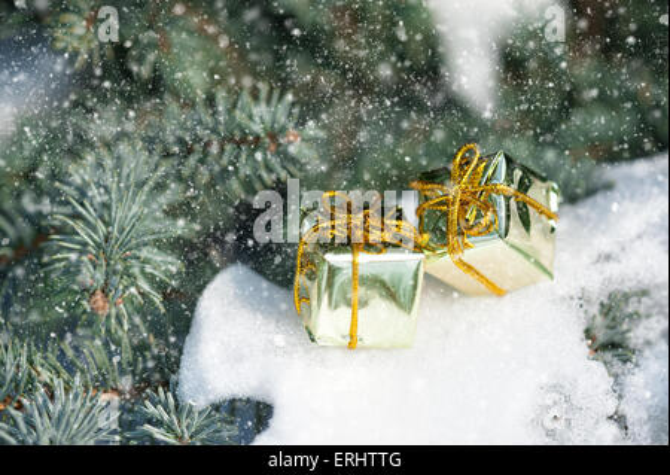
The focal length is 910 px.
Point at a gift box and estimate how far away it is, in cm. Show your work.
Pixel: (359, 291)
Edge pixels: (295, 295), (420, 288)
Size in pixels = sqrt((420 - 295)^2 + (295 - 288)^2) = 125 px
Real size: about 2.8 cm
Distance = focal length * real size / size in pixels = 910 * 2.8 / 125 = 20.4 cm
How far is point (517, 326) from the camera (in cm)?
22.1
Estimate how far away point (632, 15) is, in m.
0.220
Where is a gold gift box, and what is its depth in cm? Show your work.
Pixel: (511, 234)
Edge pixels: (457, 289), (544, 177)
Size in pixels = sqrt((544 - 457)^2 + (289 - 177)^2) = 142 px
Real size: about 3.2 cm
Distance = focal length * real size / size in pixels = 910 * 3.2 / 142 = 20.5 cm
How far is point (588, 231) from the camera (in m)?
0.228
